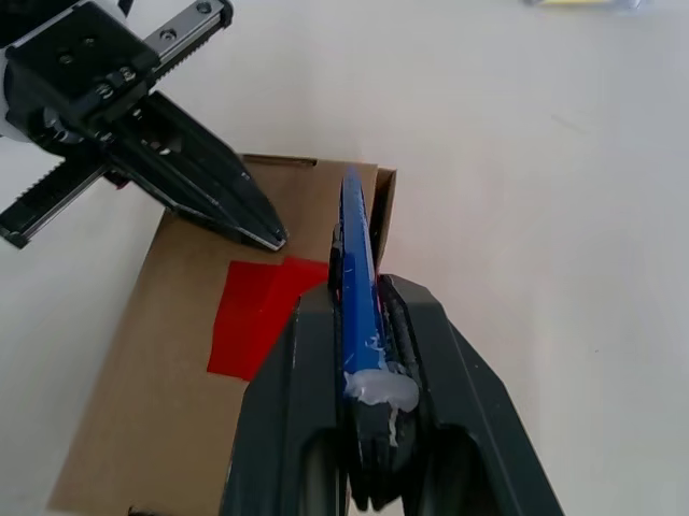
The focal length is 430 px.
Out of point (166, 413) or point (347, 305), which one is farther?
point (166, 413)

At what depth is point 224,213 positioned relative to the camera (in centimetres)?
15.5

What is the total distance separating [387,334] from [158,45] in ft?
0.48

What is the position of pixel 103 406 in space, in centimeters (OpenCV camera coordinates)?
(-8.0, 5.1, 14.3)

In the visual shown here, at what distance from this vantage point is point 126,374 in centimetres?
14.8

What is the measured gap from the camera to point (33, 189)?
0.16 metres

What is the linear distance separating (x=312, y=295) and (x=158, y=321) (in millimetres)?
96

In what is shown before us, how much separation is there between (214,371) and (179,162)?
0.08 m

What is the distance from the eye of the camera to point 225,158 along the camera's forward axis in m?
0.16

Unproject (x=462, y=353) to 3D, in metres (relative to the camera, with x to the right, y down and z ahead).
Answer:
(0.020, 0.015, 0.067)

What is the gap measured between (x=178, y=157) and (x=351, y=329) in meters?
0.12

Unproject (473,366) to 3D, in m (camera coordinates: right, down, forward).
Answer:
(0.021, 0.017, 0.065)

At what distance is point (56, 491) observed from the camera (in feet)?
0.43

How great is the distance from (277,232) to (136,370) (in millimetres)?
70

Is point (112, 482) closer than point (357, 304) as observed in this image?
No

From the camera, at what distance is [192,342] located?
0.494 ft

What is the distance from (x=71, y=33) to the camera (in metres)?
0.14

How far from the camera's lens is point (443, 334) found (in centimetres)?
6.9

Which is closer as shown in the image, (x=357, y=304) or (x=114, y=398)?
(x=357, y=304)

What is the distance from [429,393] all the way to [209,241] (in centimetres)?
12.8

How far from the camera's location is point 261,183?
0.18 meters
